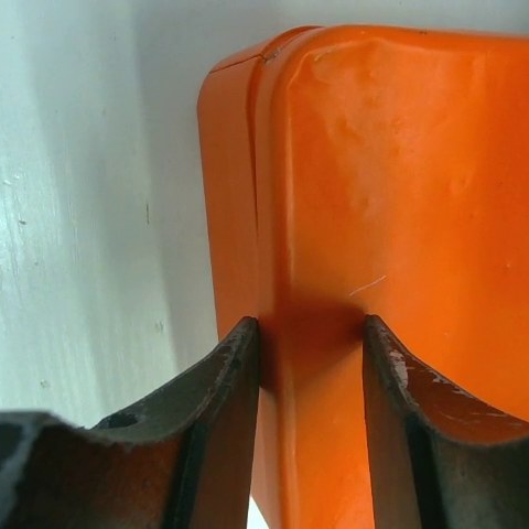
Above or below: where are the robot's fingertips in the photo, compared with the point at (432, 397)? Above.
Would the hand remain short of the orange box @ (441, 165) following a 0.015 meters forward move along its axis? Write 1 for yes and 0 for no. 1
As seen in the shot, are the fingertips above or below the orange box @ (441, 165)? Below.
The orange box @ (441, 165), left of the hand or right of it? Right.
